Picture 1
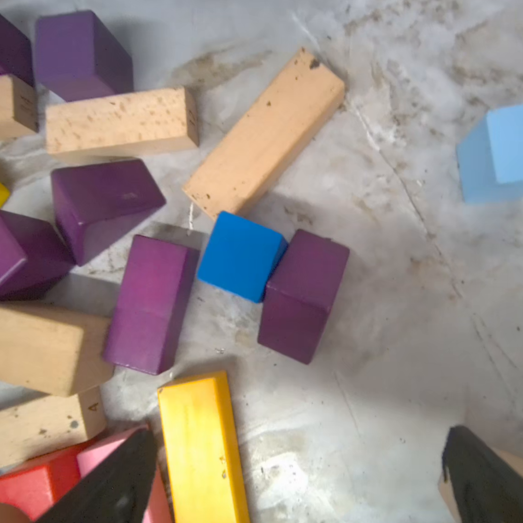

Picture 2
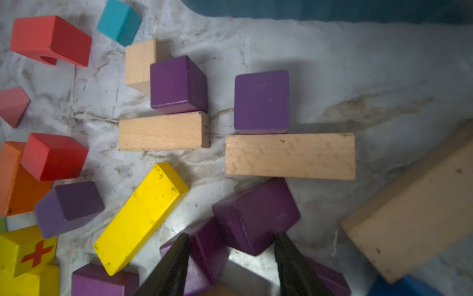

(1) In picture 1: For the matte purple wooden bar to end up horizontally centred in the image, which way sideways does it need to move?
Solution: right
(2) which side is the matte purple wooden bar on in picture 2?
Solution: left
